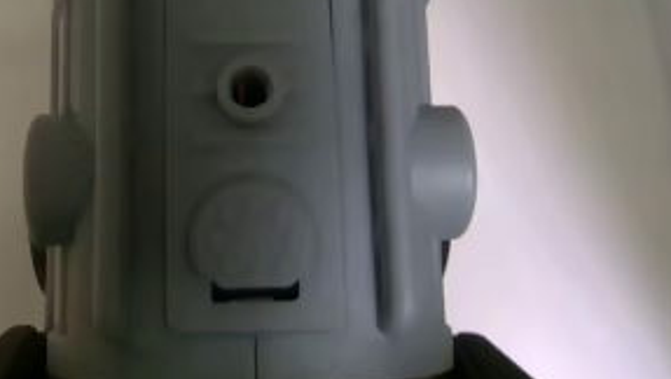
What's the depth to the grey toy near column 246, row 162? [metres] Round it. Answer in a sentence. Its depth is about 0.08 m.
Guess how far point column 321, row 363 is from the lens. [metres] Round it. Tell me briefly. 0.08 m from the camera.
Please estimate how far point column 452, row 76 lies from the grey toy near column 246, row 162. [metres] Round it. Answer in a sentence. My estimate is 0.09 m.
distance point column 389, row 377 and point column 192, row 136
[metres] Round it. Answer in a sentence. The distance is about 0.03 m.
